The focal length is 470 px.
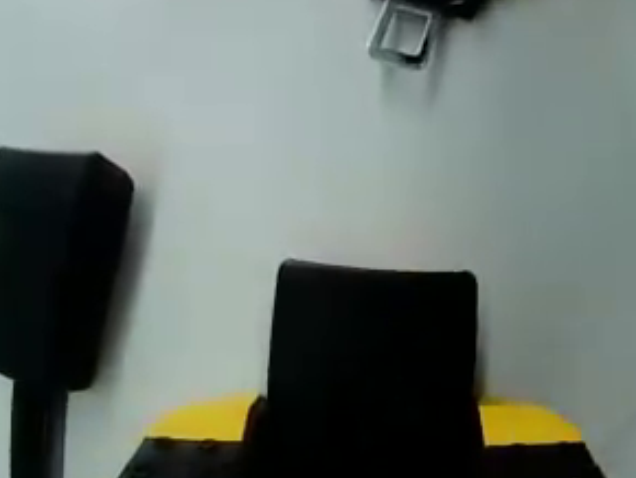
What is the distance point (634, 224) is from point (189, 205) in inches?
6.07

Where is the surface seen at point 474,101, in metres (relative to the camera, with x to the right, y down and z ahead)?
(0.056, -0.048, 0.154)

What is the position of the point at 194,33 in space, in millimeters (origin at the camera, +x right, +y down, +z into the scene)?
(-53, -83, 174)

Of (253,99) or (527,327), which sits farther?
(253,99)

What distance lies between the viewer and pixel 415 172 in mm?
148

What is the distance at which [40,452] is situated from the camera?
4.96 inches

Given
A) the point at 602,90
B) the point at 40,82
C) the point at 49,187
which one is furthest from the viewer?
the point at 40,82

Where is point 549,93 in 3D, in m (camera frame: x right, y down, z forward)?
(0.087, -0.053, 0.153)

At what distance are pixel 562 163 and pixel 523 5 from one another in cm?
7.7

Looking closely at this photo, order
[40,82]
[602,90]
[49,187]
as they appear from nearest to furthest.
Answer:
1. [49,187]
2. [602,90]
3. [40,82]

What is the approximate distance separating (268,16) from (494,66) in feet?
0.305

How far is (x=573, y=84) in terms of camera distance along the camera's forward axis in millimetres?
153

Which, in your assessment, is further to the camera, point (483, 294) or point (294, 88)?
point (294, 88)

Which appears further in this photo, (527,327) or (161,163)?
(161,163)

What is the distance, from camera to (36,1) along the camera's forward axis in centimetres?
19.5

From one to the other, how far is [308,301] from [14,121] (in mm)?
161

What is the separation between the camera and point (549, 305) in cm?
13.2

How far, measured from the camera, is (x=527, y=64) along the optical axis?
0.515 feet

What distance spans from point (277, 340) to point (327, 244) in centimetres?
4.6

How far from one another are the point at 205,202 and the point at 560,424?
0.402ft

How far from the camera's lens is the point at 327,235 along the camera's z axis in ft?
0.474

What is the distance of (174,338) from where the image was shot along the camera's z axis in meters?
0.139

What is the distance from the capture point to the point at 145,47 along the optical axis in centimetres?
17.4
